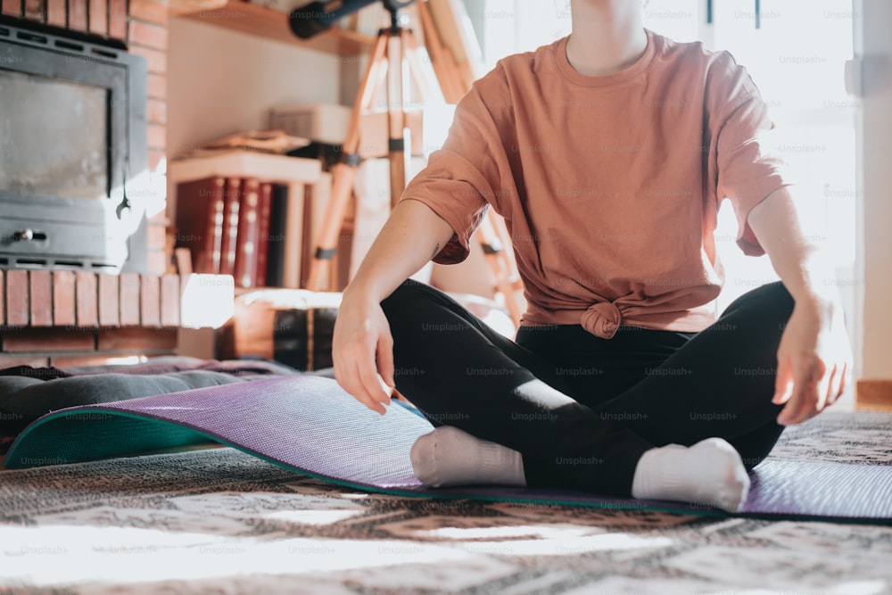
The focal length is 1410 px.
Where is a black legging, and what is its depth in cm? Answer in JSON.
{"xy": [592, 384], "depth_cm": 215.6}
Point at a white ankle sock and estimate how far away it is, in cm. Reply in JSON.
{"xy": [693, 475], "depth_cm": 183.8}
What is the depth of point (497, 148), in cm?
223.4
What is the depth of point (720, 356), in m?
1.972
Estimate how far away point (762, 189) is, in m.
2.002
